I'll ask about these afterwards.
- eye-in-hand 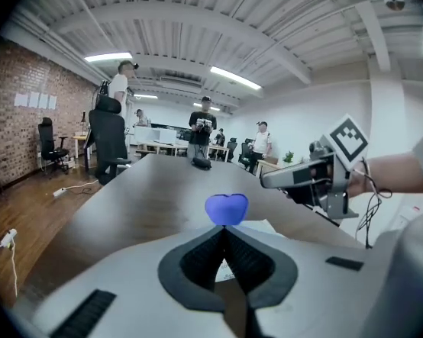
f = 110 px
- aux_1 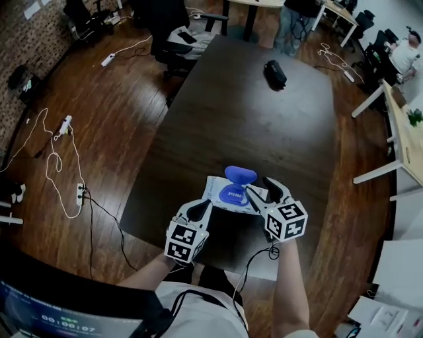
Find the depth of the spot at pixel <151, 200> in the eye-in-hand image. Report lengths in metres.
around 0.32 m
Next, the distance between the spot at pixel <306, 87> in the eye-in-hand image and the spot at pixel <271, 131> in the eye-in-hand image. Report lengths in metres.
around 1.44 m
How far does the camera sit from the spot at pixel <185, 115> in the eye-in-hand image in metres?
around 5.15 m
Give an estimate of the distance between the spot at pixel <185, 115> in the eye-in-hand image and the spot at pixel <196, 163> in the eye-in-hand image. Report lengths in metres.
around 5.14 m
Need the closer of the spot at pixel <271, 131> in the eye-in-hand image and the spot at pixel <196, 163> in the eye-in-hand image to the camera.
the spot at pixel <196, 163> in the eye-in-hand image
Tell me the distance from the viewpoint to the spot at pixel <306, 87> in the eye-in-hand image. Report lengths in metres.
around 1.72 m
